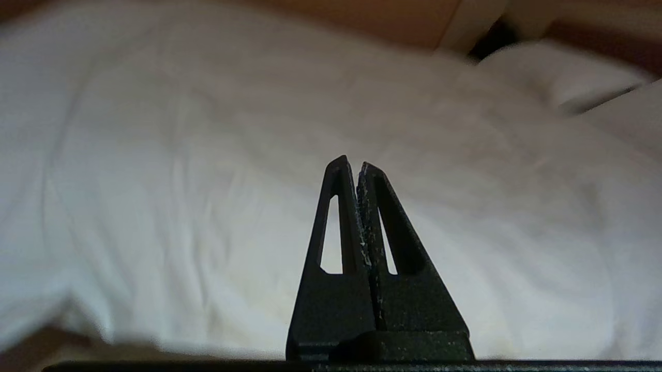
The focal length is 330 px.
the duvet @ column 207, row 170 range from camera: 51.5 centimeters
point column 507, row 343/the pillow @ column 558, row 77 farther from lens: the pillow @ column 558, row 77
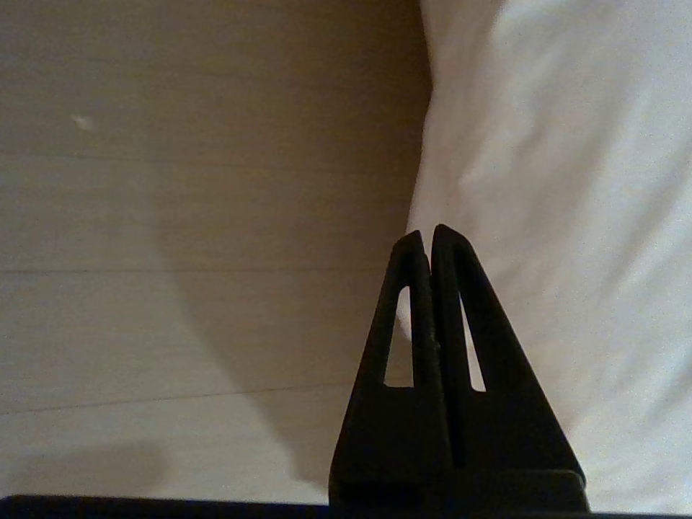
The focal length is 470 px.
the floor @ column 141, row 216 range from camera: 73.3 centimeters
point column 532, row 305/point column 196, row 386 farther from lens: point column 196, row 386
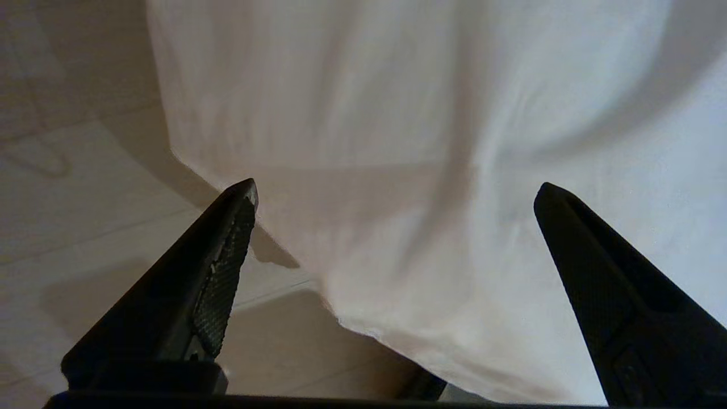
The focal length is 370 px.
the floor @ column 86, row 187 range from camera: 59.0 centimeters
point column 308, row 318/point column 563, row 41 farther from lens: point column 308, row 318
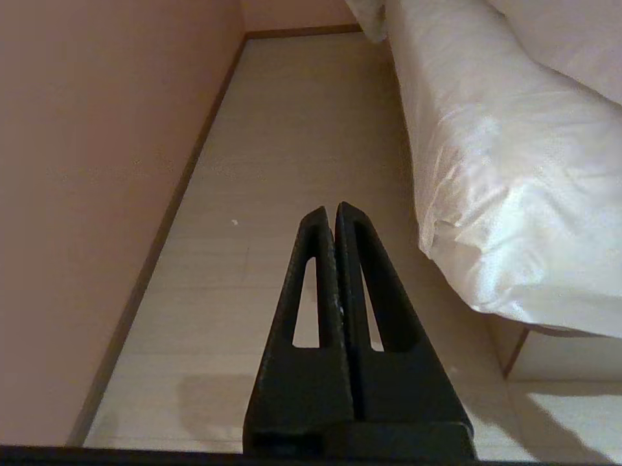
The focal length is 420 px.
the hanging duvet @ column 529, row 193 range from camera: 52.3 centimeters
point column 163, row 288/point column 40, row 106 farther from lens: point column 163, row 288
